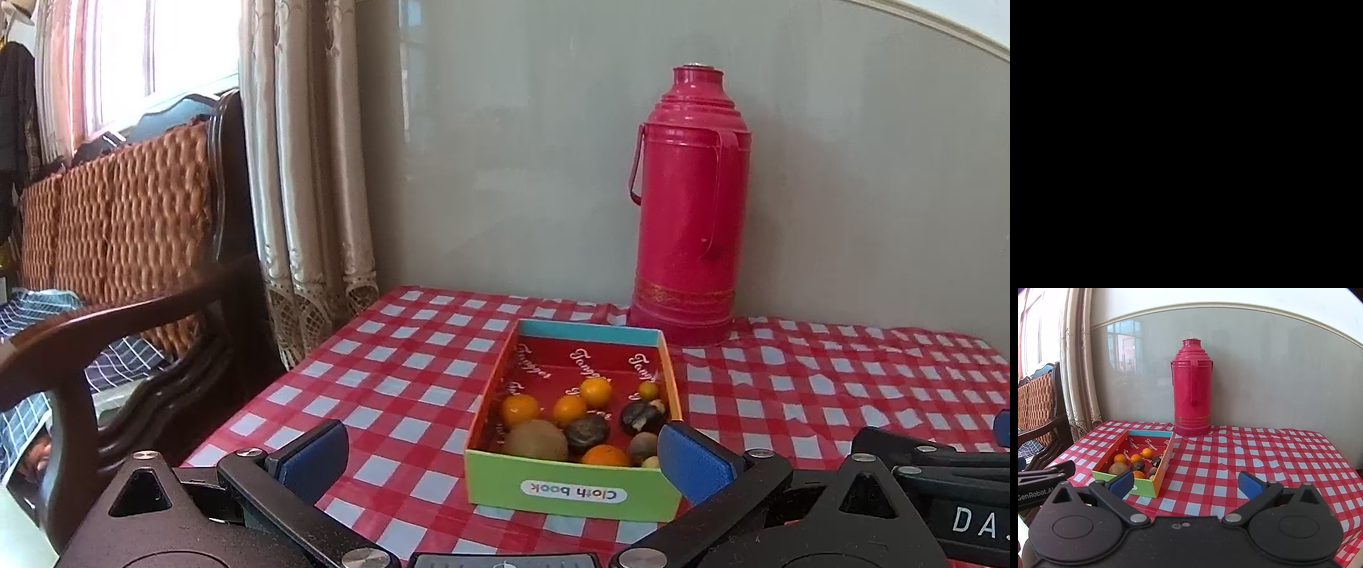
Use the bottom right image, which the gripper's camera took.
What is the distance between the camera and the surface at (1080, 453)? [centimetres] 48.5 centimetres or so.
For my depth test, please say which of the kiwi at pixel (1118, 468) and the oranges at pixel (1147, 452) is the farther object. I'd go with the oranges.
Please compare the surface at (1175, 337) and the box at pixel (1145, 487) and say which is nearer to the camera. The box at pixel (1145, 487), it seems.
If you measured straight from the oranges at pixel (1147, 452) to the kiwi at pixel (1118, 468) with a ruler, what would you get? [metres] They're about 0.111 metres apart.
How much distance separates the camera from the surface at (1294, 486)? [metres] About 0.325 metres.
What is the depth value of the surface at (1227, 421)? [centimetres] Somewhere near 69.6 centimetres.
